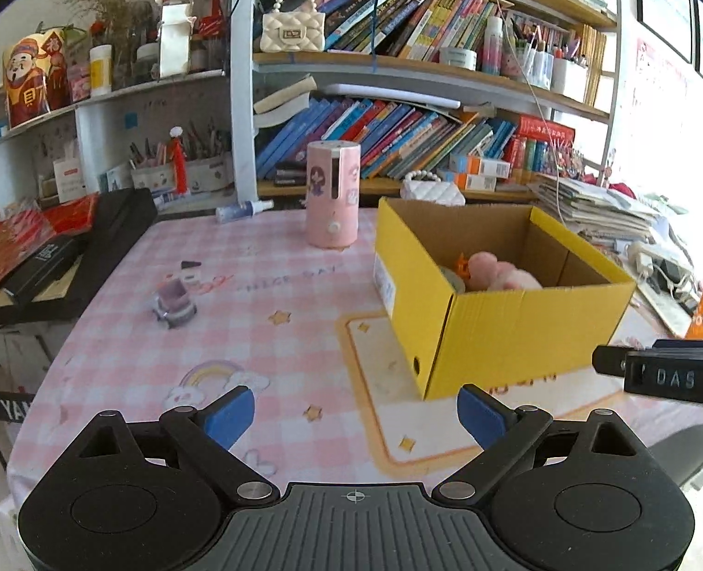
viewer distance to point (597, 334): 30.5 centimetres
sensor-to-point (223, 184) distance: 81.6 centimetres
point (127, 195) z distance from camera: 62.0 centimetres
